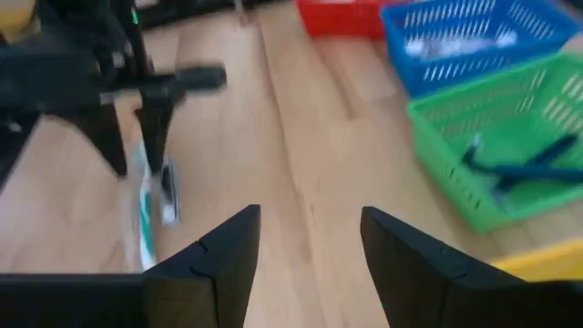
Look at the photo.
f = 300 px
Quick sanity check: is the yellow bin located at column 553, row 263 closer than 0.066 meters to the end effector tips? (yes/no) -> no
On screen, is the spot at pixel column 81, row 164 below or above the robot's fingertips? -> above
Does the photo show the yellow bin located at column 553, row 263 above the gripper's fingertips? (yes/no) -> no
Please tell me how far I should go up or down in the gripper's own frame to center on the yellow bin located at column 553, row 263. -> down: 0.051 meters
